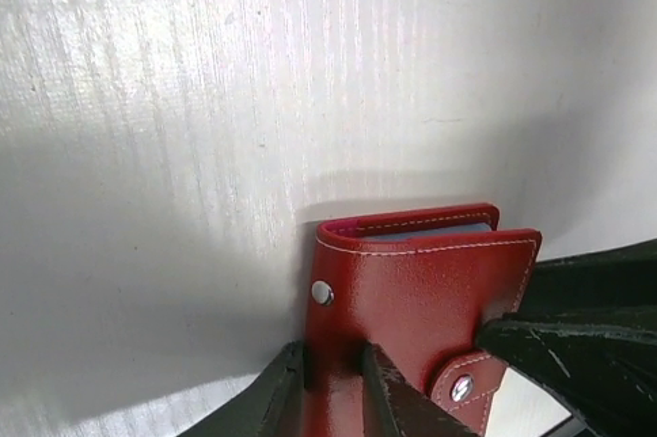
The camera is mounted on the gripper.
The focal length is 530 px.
The fingertips would draw even with the wallet after a forward move of 0.012 m.
Relative to the jaws, the side-to-side position of the wallet is 0.022 m right.
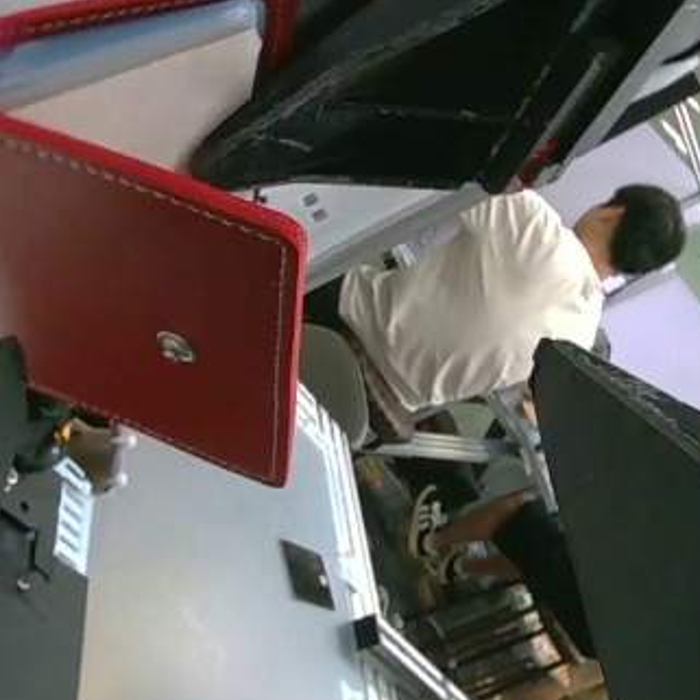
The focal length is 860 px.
The fingertips would draw even with the wallet after a forward move of 0.017 m.
Relative to the jaws, the side-to-side position of the wallet is 0.025 m left.
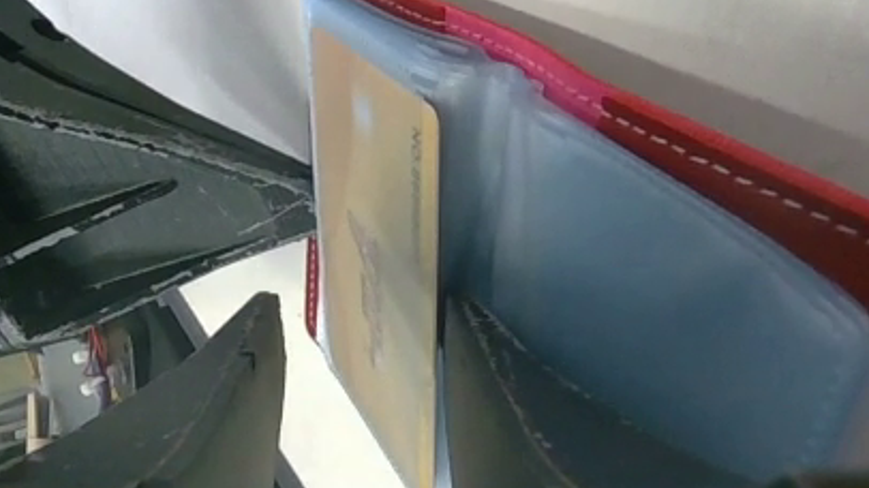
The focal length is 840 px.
The fingertips would draw even with the gold card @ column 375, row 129 after a forward move of 0.026 m.
Relative to the jaws, the side-to-side position of the gold card is 0.002 m right.
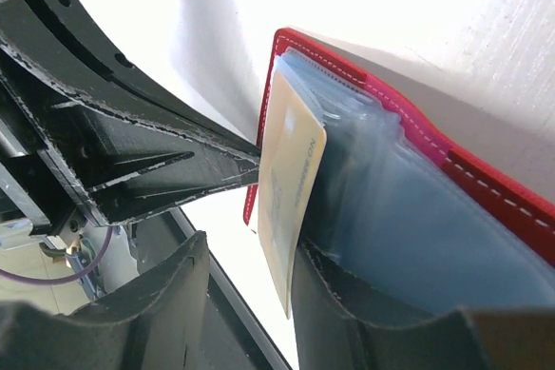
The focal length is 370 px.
The fingertips would draw even with the tan card @ column 294, row 134 after a forward move of 0.012 m.
Relative to the jaws, the side-to-side position of the tan card @ column 294, row 134 is 0.015 m right.
